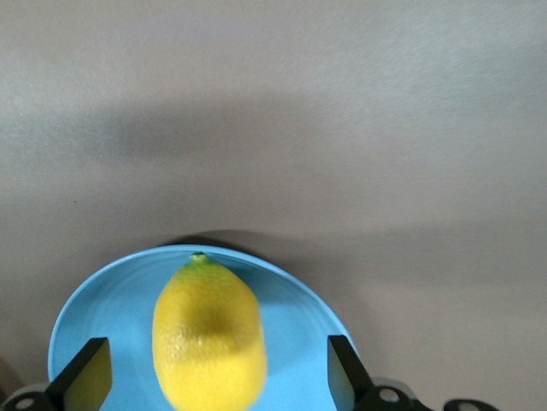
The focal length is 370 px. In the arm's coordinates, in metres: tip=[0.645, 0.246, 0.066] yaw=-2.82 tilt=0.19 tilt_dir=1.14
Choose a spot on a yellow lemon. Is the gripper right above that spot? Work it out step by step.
Yellow lemon: pixel (209, 339)
Where the gripper would land: (228, 312)
Offset right in the picture ≈ -0.008 m
Offset up in the picture ≈ -0.008 m
Picture right, in the arm's axes = (cos(yaw), sin(yaw)) = (cos(-2.82), sin(-2.82)) = (-0.949, -0.316)
Picture up, in the arm's axes = (-sin(yaw), cos(yaw)) = (0.316, -0.949)
Move = offset right × picture right + offset up × picture up = -0.008 × (-0.949, -0.316) + (-0.008) × (0.316, -0.949) = (0.005, 0.010) m
Goal = tip + move = (0.645, 0.246) + (0.005, 0.010) = (0.650, 0.256) m
Length of the move = √(0.005² + 0.010²) = 0.011 m
Lined up (within 0.02 m)? 0.011 < 0.02, so yes
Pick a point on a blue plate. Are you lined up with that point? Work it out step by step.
Blue plate: pixel (103, 309)
Where the gripper would land: (228, 312)
Offset right in the picture ≈ -0.087 m
Offset up in the picture ≈ -0.024 m
Picture right, in the arm's axes = (cos(yaw), sin(yaw)) = (cos(-2.82), sin(-2.82)) = (-0.949, -0.316)
Picture up, in the arm's axes = (-sin(yaw), cos(yaw)) = (0.316, -0.949)
Move = offset right × picture right + offset up × picture up = -0.087 × (-0.949, -0.316) + (-0.024) × (0.316, -0.949) = (0.075, 0.050) m
Goal = tip + move = (0.645, 0.246) + (0.075, 0.050) = (0.720, 0.296) m
Length of the move = √(0.075² + 0.050²) = 0.090 m
Lined up (within 0.02 m)? 0.090 ≥ 0.02, so no
